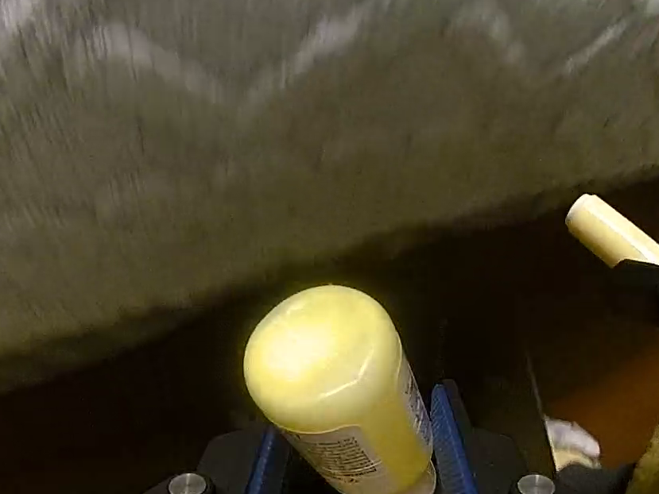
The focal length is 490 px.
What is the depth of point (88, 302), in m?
0.17
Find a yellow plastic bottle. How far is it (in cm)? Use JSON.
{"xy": [325, 364], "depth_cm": 8.7}
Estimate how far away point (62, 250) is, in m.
0.14
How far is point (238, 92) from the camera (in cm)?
12.2
